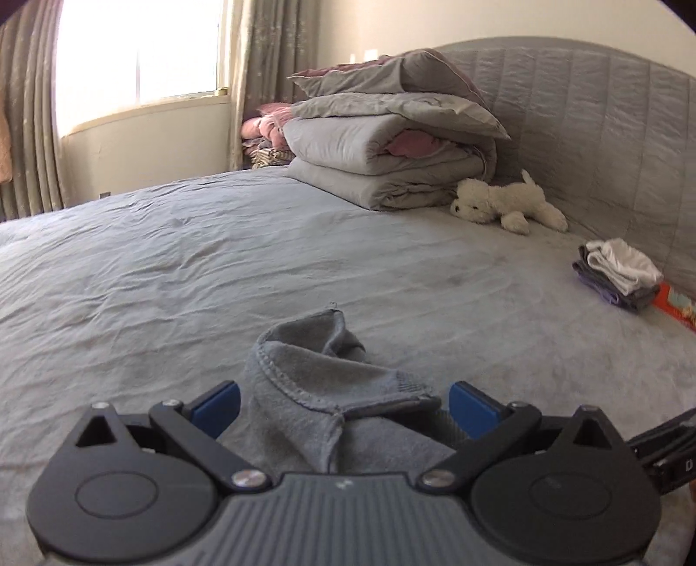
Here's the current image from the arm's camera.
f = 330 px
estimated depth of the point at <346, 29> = 64.3 inches
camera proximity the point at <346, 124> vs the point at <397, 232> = The point at <397, 232>
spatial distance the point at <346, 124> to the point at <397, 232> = 16.8 inches
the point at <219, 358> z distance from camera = 12.2 inches
